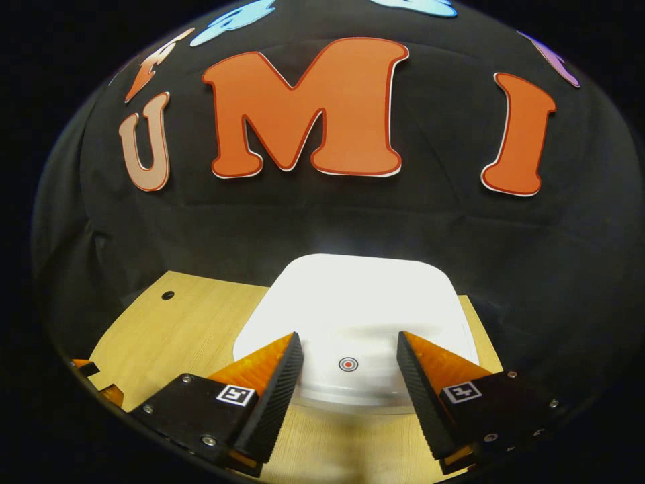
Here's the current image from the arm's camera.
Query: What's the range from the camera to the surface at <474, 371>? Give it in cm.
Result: 7.0cm
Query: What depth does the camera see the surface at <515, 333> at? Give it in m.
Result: 0.386m
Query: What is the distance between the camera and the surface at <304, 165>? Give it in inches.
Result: 13.3in
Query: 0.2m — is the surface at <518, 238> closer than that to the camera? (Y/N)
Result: N
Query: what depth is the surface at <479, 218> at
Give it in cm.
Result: 34.2cm
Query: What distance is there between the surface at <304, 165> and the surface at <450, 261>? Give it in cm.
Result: 39.2cm
